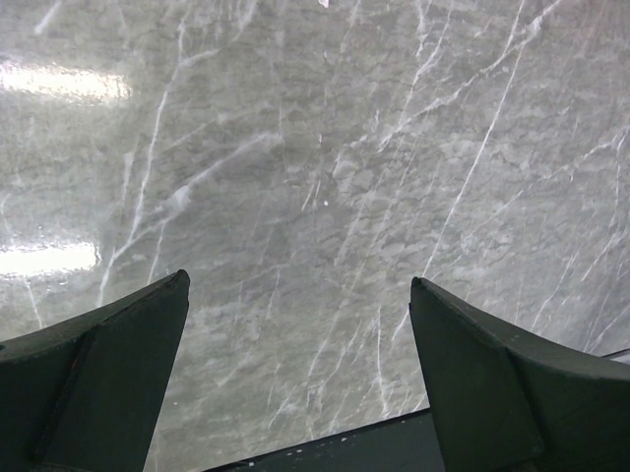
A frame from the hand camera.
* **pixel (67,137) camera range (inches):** 9.9
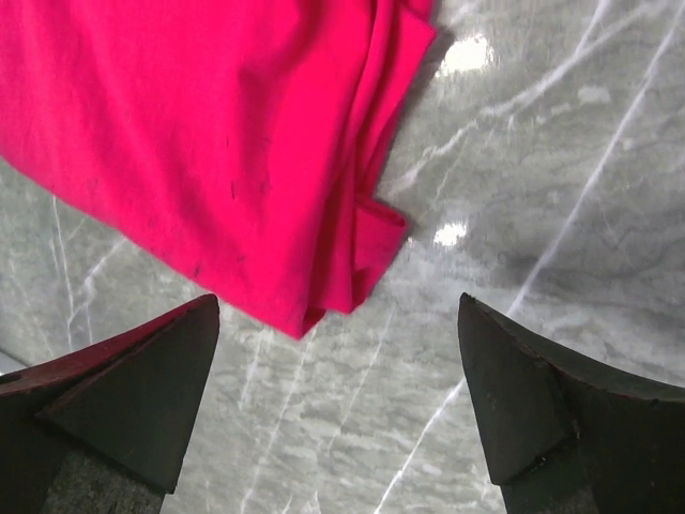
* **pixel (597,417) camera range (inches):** 2.5
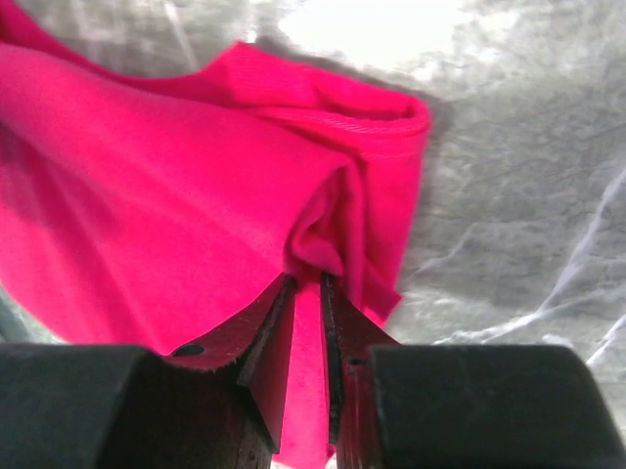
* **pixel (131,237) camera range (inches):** 7.0
